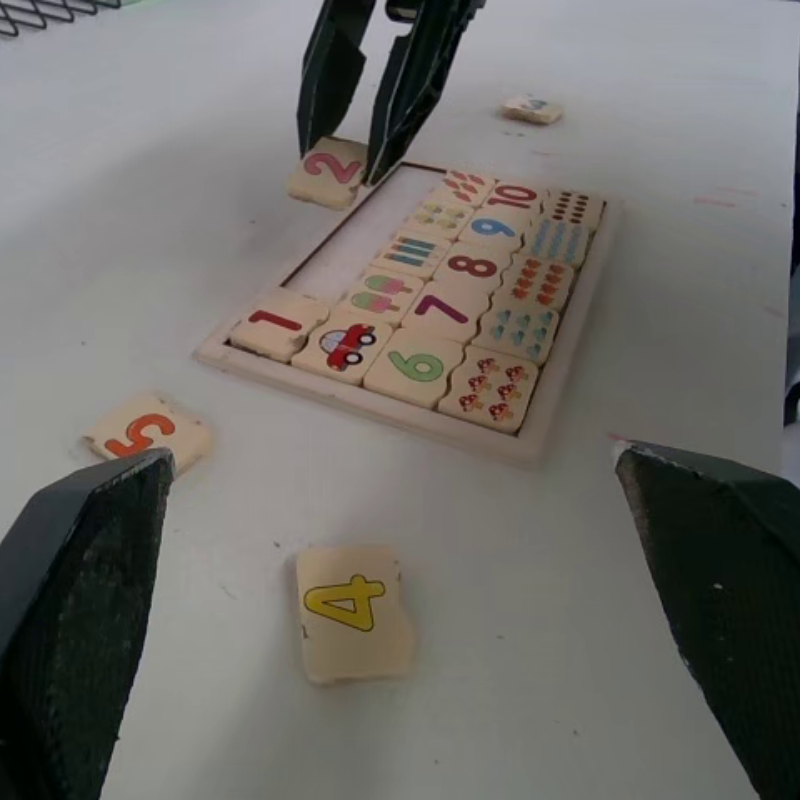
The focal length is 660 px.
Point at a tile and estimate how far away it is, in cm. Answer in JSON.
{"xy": [414, 365], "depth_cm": 23.9}
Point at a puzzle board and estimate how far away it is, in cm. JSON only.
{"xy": [447, 279], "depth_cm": 28.0}
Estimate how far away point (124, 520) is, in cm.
8.0
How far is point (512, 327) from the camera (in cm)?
25.6
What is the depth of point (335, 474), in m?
0.21
